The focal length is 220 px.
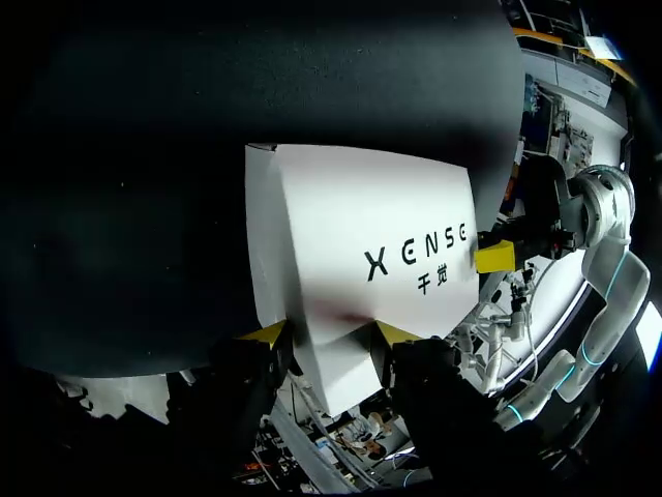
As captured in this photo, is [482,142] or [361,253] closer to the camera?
[361,253]

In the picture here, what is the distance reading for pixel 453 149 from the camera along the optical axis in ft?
0.74

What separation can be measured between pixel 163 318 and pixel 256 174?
5.16 inches

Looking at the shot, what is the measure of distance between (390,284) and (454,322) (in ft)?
0.37

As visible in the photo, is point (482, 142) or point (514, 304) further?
point (514, 304)

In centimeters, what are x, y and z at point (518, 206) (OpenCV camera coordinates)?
(357.1, -70.9, 303.3)

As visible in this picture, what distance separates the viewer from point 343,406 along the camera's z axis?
0.326ft

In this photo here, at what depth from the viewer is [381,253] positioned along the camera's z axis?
106mm

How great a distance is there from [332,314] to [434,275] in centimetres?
8.3

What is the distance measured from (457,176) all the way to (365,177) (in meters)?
0.11

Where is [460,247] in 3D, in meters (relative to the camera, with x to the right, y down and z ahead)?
(0.106, 0.004, 0.160)

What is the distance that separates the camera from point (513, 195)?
299.4cm

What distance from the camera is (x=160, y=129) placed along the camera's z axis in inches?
3.00

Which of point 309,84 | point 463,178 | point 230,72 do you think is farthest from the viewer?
point 463,178

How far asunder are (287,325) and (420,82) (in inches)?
8.69

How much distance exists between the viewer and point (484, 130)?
25.5cm

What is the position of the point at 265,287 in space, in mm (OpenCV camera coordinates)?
(-39, 25, 121)

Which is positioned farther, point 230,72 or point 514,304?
point 514,304

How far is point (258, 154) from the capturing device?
0.10 meters

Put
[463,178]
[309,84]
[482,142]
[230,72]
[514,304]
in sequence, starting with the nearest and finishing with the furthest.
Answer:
[230,72] → [309,84] → [463,178] → [482,142] → [514,304]

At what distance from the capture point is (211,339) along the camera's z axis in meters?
0.16

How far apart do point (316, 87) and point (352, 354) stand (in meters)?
0.16

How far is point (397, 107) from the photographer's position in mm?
152
